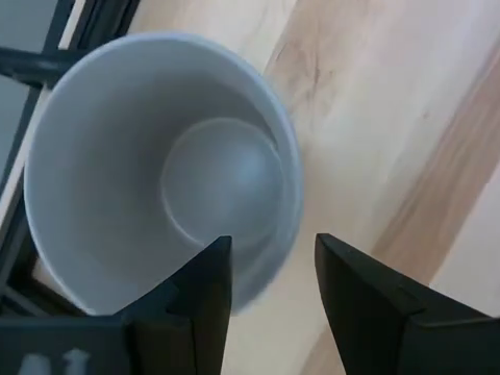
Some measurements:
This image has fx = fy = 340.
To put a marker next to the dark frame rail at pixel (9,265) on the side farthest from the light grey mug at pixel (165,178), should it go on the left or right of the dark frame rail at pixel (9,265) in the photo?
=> left
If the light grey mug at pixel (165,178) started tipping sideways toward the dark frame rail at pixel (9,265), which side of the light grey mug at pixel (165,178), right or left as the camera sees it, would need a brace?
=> left
